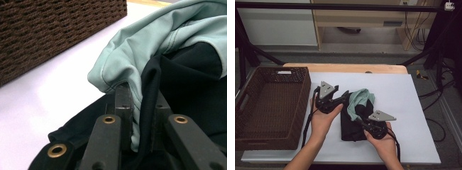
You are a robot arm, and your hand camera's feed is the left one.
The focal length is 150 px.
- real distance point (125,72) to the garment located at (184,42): 0.053 m.
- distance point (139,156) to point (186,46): 0.083 m.
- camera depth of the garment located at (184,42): 0.110 m.
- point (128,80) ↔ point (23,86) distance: 0.243 m.
